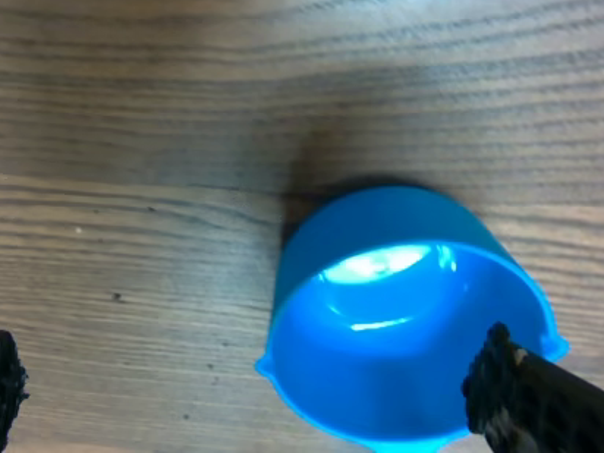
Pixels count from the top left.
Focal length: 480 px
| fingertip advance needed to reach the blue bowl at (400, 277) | 0.084 m. |
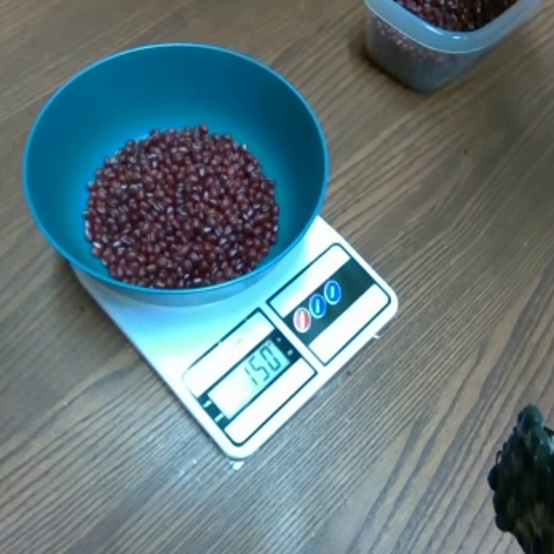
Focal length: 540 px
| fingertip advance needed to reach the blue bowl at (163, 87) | 0.295 m. |
